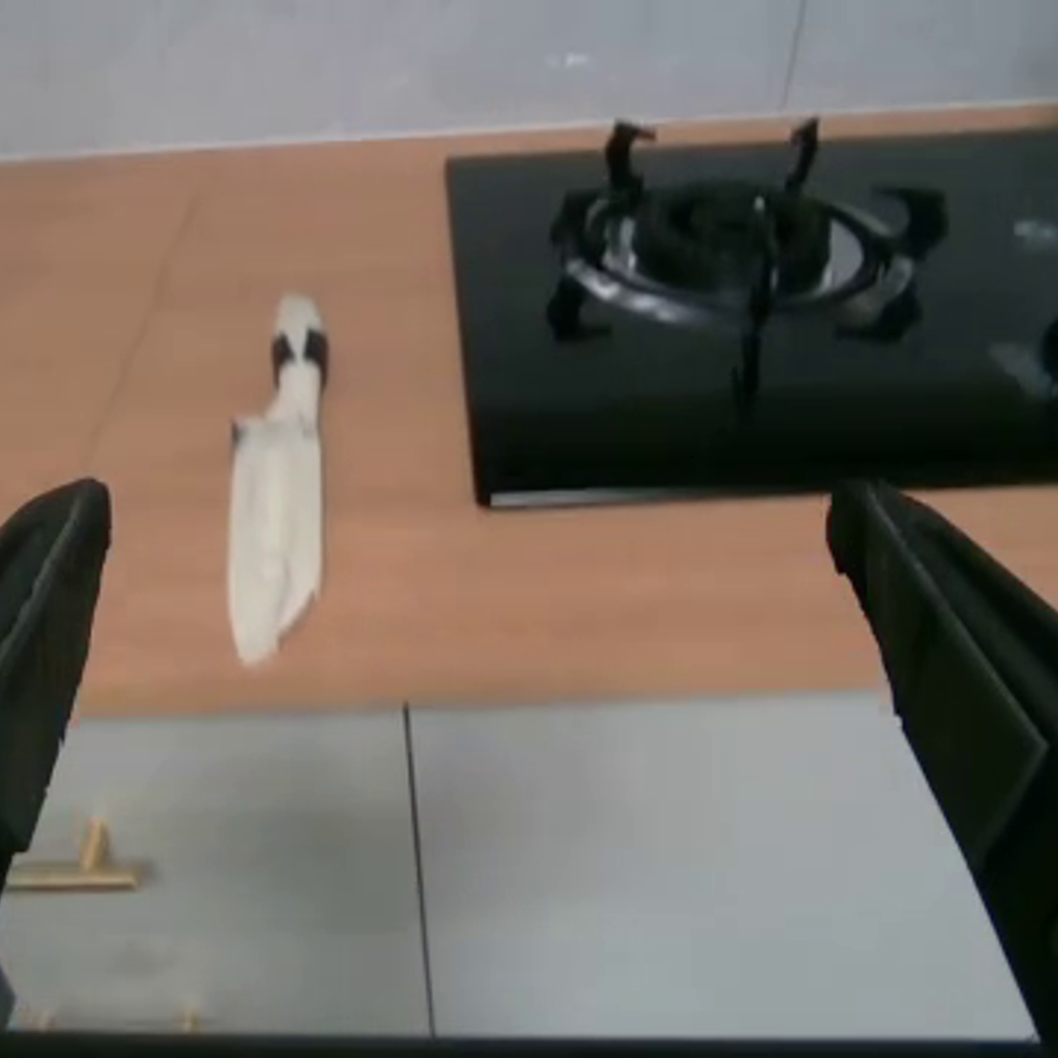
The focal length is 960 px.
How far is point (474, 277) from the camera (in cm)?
58.6
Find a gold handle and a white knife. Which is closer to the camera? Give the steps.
Gold handle: pixel (92, 865), depth ≈ 48.8 cm
White knife: pixel (274, 559), depth ≈ 40.1 cm
Depths: 40.1 < 48.8
Answer: white knife
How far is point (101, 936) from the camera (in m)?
0.598
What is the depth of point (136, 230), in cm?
66.7
